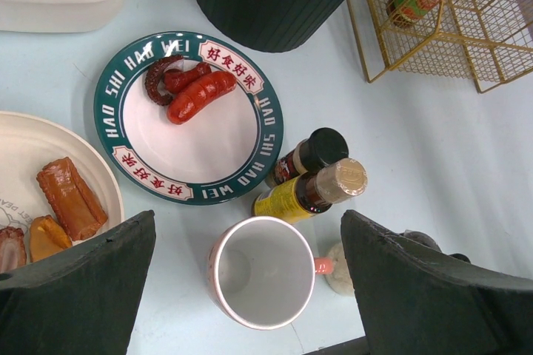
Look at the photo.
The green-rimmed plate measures 19.7 centimeters across.
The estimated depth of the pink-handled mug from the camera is 30.2 centimeters.
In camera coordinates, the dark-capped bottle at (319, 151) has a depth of 27.8 centimeters.
